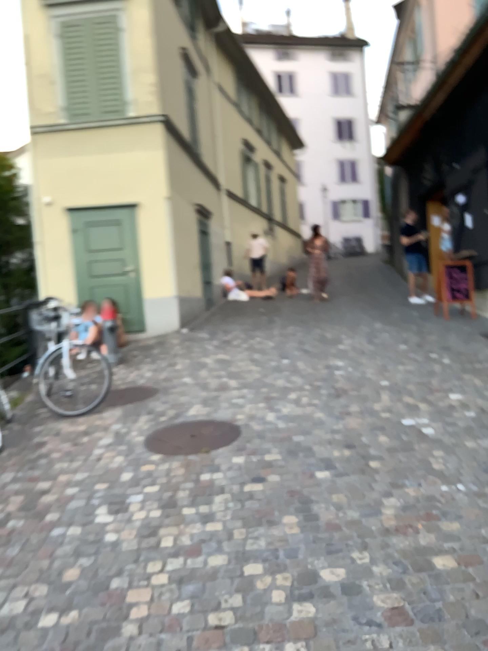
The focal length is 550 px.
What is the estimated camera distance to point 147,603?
7.39 feet

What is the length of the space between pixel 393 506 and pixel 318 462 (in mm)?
713

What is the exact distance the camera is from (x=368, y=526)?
2.69m

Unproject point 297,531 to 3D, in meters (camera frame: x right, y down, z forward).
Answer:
(0.27, 1.05, 2.70)

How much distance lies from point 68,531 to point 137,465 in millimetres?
858

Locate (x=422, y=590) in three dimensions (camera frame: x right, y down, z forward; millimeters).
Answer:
(709, 1075, 2180)

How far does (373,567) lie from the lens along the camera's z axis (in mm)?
2355

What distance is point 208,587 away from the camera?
7.62ft

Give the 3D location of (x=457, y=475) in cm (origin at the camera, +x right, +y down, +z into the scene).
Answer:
(124, 91, 318)

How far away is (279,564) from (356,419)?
78.3 inches

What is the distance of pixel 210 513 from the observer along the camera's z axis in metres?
2.96

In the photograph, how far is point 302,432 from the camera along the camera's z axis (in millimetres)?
4078

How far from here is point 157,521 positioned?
9.61 ft

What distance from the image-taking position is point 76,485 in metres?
3.47

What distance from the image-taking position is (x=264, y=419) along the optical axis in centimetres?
444

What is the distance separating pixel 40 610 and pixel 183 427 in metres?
2.19
